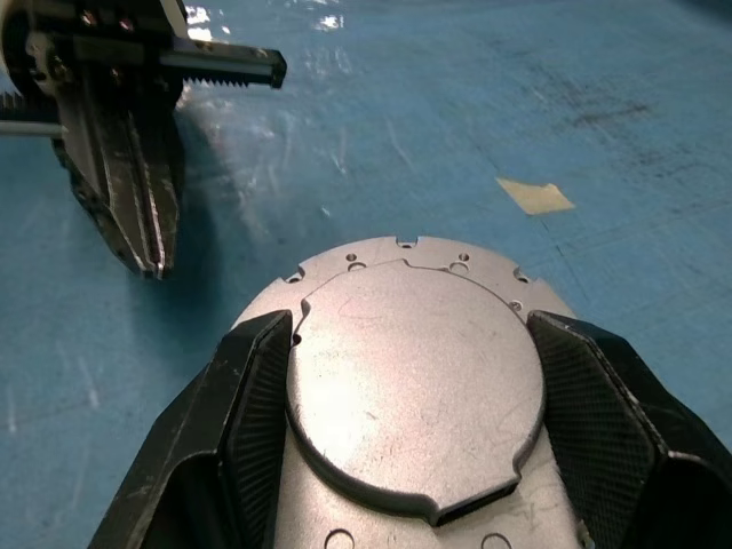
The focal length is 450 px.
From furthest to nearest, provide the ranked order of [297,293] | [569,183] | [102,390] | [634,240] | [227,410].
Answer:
1. [569,183]
2. [634,240]
3. [102,390]
4. [297,293]
5. [227,410]

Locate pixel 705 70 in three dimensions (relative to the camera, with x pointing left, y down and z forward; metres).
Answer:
(-0.235, -0.142, 0.307)

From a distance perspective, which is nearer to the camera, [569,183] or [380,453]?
[380,453]

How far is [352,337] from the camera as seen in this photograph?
0.330 feet

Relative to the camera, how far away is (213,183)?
0.208m

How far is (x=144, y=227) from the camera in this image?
4.70 inches

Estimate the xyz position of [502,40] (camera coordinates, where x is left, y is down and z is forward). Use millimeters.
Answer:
(-102, -173, 327)

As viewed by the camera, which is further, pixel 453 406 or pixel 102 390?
pixel 102 390

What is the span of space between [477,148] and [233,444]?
210mm

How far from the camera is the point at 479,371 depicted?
0.311 ft

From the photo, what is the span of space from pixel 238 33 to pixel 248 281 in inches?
8.99

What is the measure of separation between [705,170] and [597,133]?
56 millimetres

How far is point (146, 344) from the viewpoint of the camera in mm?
153

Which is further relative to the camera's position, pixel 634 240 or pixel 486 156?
pixel 486 156

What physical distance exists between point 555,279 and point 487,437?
111 mm

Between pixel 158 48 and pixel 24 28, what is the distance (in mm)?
39

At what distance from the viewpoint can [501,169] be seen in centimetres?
22.4

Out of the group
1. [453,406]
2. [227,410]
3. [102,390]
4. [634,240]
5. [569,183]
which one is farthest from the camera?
[569,183]

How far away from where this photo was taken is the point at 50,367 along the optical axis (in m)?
0.146

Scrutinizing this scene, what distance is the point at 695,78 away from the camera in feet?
0.982

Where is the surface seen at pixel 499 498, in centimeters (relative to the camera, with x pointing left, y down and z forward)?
(-2.4, 4.0, 8.1)

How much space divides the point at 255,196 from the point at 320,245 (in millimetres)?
43

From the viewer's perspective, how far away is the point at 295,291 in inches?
4.50
